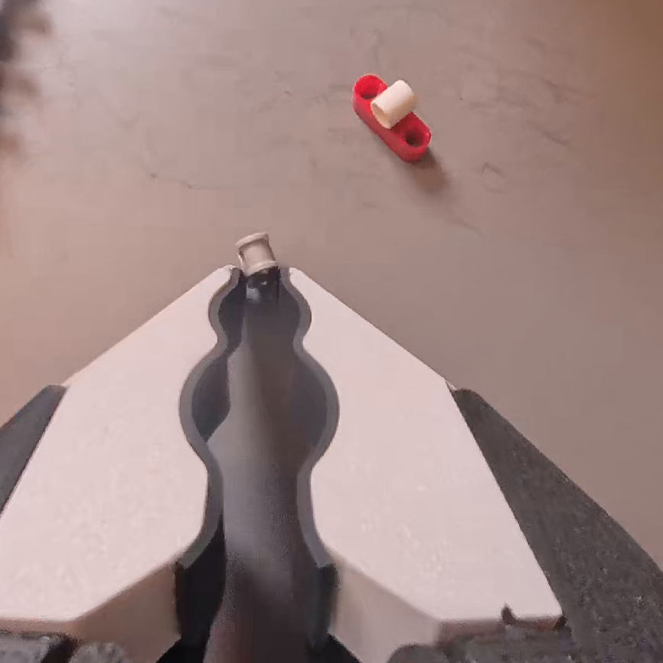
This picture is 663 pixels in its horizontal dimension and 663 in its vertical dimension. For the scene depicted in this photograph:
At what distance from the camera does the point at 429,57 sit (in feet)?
0.527

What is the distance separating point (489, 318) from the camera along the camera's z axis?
0.512ft

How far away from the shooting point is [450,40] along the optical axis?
16.1 centimetres

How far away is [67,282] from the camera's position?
0.155 metres

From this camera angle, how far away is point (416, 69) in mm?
160

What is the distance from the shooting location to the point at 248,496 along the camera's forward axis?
0.152m

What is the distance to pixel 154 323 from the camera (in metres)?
0.108

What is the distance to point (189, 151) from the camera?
0.158 meters
